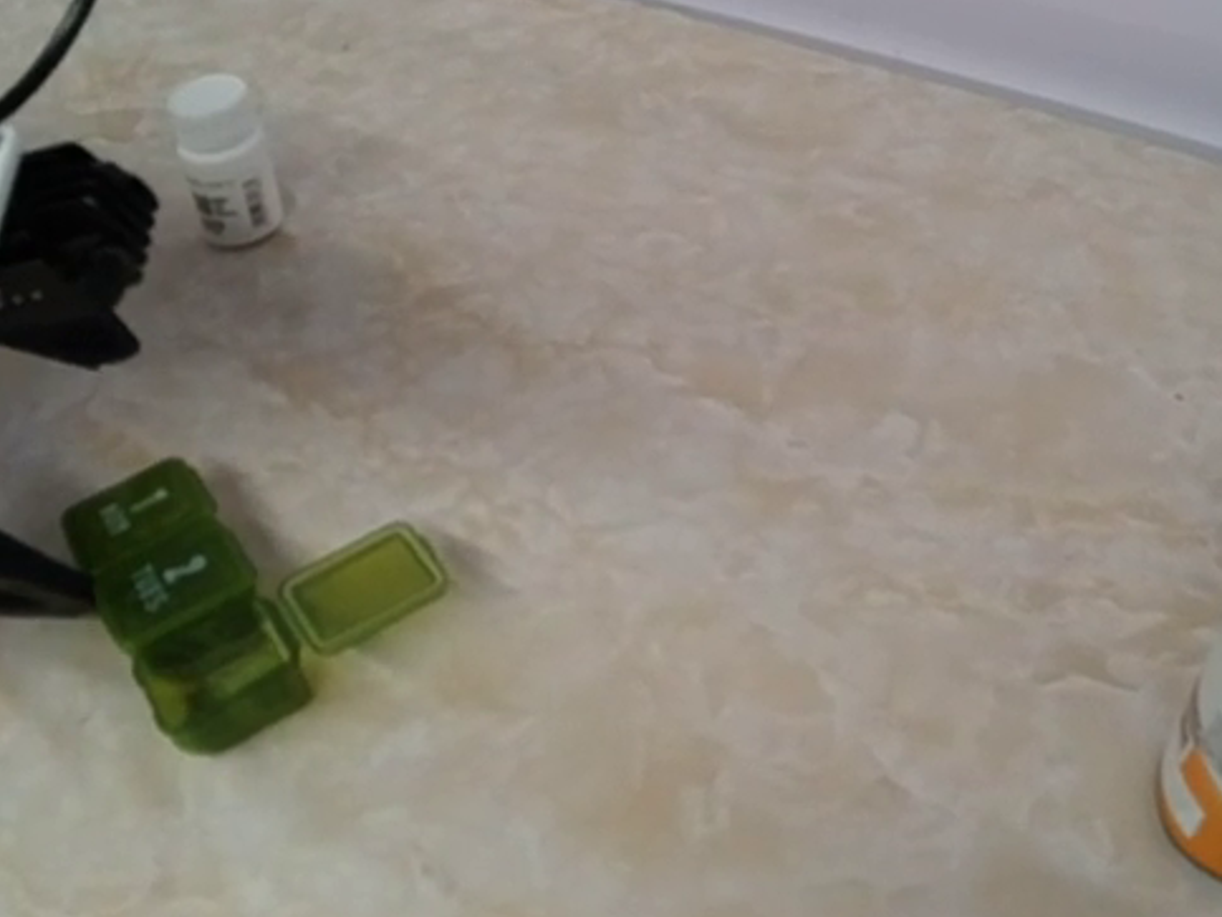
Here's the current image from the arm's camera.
Q: In the robot's view, is the white bottle at (223, 142) narrower than 79 mm?
A: Yep.
Q: Holding the camera still, in which sideways direction must the white bottle at (223, 142) be moved to be centred in the image?
A: right
